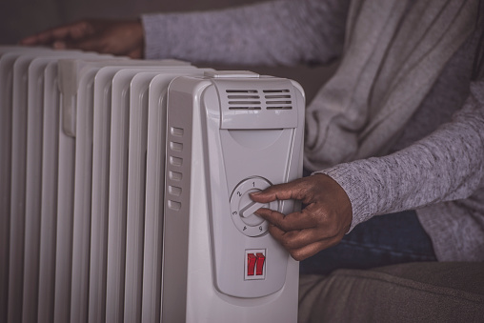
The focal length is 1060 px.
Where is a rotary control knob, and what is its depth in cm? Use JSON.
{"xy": [250, 207], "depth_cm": 138.0}
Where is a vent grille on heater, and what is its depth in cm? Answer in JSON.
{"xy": [256, 100], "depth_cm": 136.2}
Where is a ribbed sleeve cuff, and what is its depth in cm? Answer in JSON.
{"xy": [352, 191], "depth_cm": 141.0}
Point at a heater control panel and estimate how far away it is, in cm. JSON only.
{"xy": [245, 170], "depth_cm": 137.4}
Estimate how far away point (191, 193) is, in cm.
135.7
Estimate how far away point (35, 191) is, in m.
1.82
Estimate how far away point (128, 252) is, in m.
1.53
